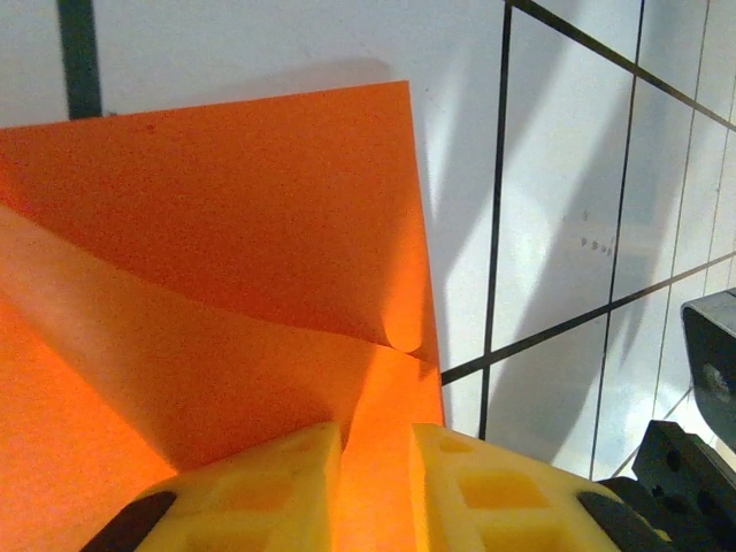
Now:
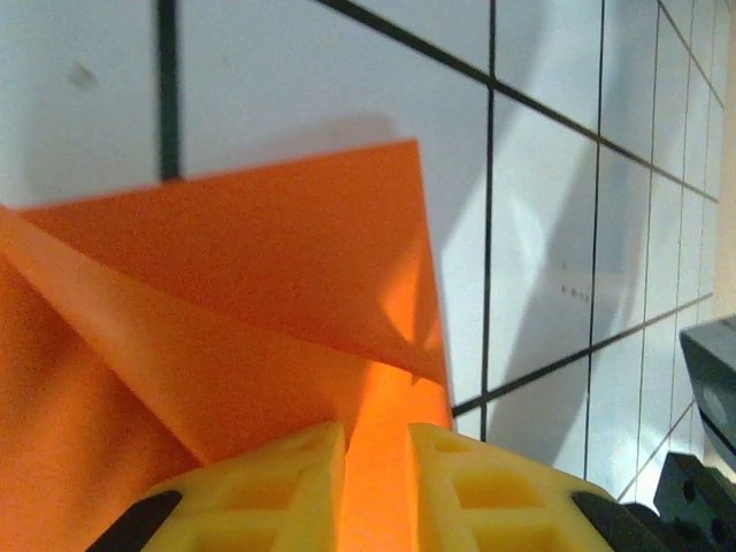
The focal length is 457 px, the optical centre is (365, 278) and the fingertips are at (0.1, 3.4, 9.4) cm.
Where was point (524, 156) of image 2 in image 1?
[546, 91]
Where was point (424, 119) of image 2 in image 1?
[422, 44]
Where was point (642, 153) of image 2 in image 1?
[685, 87]
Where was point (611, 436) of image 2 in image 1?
[626, 393]
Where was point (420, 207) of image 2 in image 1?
[412, 163]
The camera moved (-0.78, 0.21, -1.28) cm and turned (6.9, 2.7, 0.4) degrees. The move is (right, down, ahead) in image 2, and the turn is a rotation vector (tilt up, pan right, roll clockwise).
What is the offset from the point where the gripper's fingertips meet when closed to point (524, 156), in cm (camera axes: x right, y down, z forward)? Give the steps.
Same point in image 1: (546, 91)
Lens distortion: small
With the camera's turn undone = (546, 91) rotated by (-6.9, -2.7, -0.4) degrees = (514, 154)
Disparity in x = 514 - 524 = -10 px
Pixels from centre = 514 - 365 = 149 px
Depth = (focal length · move right - pixels from centre · move ahead) / disparity = (457 · (-0.78) - 149 · (-1.28)) / (-10) = (-356.46 - (-190.72)) / (-10) = -165.74 / (-10) = 16.6 cm
Right of the camera = (x - centre x) · depth / focal length = (524 - 365) · 16.6 / 457 = 5.8 cm
Down from the camera = (y - centre y) · depth / focal length = (156 - 278) · 16.6 / 457 = -4.4 cm
Offset = (right, down, depth) - fingertips = (5.8, -4.4, 16.6) - (0.1, 3.4, 9.4) = (5.7, -7.8, 7.2) cm
Would closing now pinch that exact spot? no
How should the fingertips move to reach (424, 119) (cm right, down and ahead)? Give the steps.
Same point in image 1: (422, 44)
Lens distortion: small
With the camera's turn undone = (422, 44) rotated by (-6.9, -2.7, -0.4) degrees = (397, 110)
Disparity in x = 397 - 424 = -27 px
Pixels from centre = 397 - 365 = 32 px
Depth = (focal length · move right - pixels from centre · move ahead) / disparity = (457 · (-0.78) - 32 · (-1.28)) / (-27) = (-356.46 - (-40.96)) / (-27) = -315.5 / (-27) = 11.7 cm
Right of the camera = (x - centre x) · depth / focal length = (424 - 365) · 11.7 / 457 = 1.5 cm
Down from the camera = (y - centre y) · depth / focal length = (119 - 278) · 11.7 / 457 = -4.1 cm
Offset = (right, down, depth) - fingertips = (1.5, -4.1, 11.7) - (0.1, 3.4, 9.4) = (1.4, -7.5, 2.3) cm
Would closing now pinch that exact spot? no
